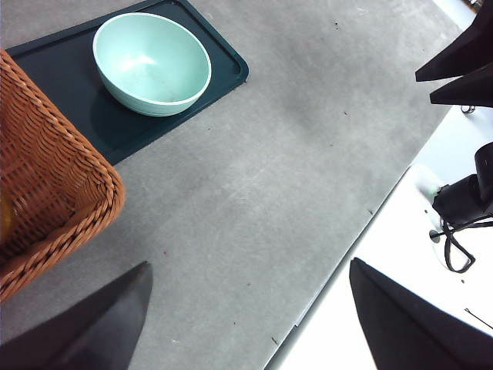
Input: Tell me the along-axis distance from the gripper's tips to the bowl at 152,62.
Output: That'd be 34.4cm.
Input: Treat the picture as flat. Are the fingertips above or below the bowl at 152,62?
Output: In the picture, the fingertips are below the bowl at 152,62.
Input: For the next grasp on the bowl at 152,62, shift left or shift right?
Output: Left.
